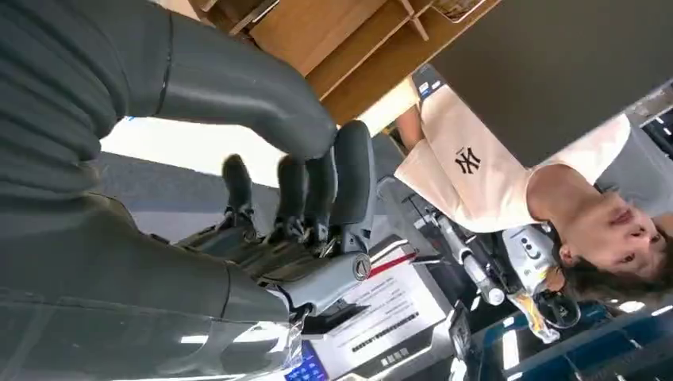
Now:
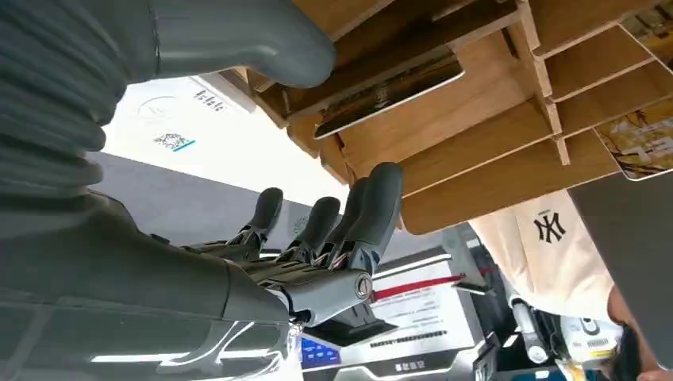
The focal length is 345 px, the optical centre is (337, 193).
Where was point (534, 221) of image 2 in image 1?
[455, 160]
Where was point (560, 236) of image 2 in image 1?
[478, 165]
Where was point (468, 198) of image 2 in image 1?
[373, 84]
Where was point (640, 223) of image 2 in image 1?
[495, 86]
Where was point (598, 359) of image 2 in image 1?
[545, 278]
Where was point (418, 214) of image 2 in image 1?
[342, 109]
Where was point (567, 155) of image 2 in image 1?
[424, 31]
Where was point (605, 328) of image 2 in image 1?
[540, 251]
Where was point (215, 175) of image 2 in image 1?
[165, 157]
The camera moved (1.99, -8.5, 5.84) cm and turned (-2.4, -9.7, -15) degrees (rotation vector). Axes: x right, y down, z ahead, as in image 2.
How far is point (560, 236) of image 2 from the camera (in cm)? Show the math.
Match in image 1: (478, 165)
Lens distortion: small
Corrected for the turn = (478, 165) rotated by (2.4, 9.7, 15) degrees = (557, 196)
Shift in y = 196 - 236 = -40 px
Pixels from centre = 196 - 193 = 3 px
Depth = (focal length * move down - pixels from centre * move ahead) / shift = (345 * (-8.5) - 3 * 5.84) / (-40) = (-2932.5 - 17.52) / (-40) = -2950.02 / (-40) = 73.8 cm
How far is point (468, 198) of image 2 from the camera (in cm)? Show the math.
Match in image 1: (373, 84)
Lens distortion: small
Corrected for the turn = (373, 84) rotated by (2.4, 9.7, 15) degrees = (465, 85)
Shift in y = 85 - 198 = -113 px
Pixels from centre = 85 - 193 = -108 px
Depth = (focal length * move down - pixels from centre * move ahead) / shift = (345 * (-8.5) - (-108) * 5.84) / (-113) = (-2932.5 - (-630.72)) / (-113) = -2301.78 / (-113) = 20.4 cm
